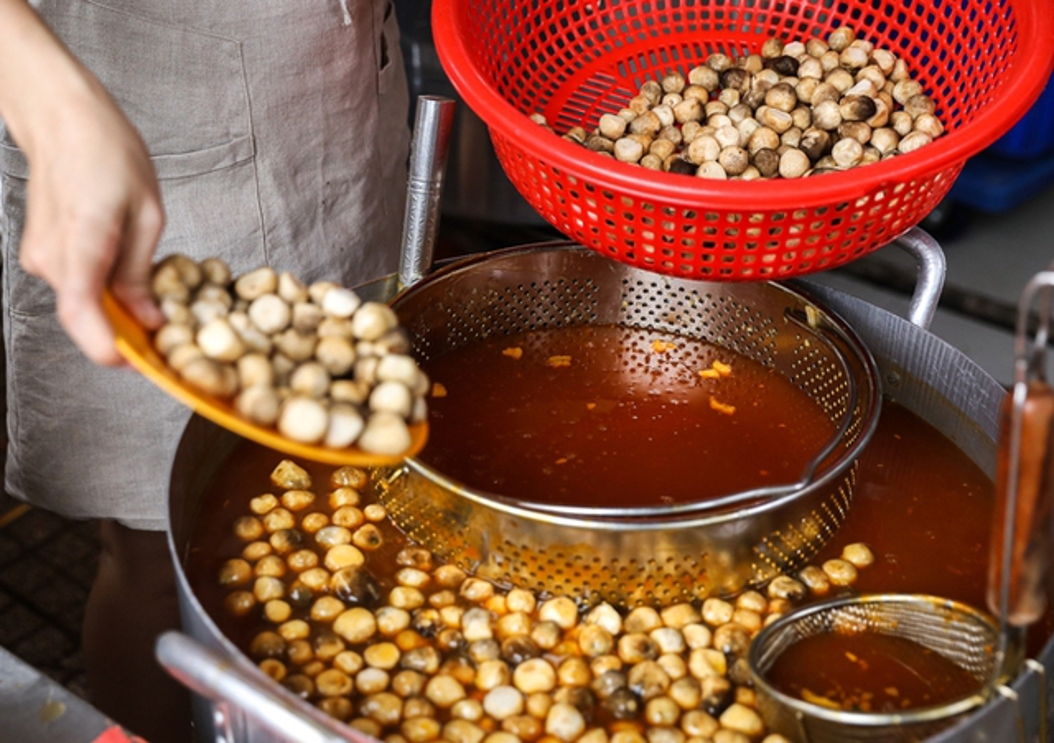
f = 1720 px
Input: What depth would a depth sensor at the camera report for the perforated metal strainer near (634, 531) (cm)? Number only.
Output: 97.0
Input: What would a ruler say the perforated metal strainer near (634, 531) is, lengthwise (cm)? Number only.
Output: 29.0
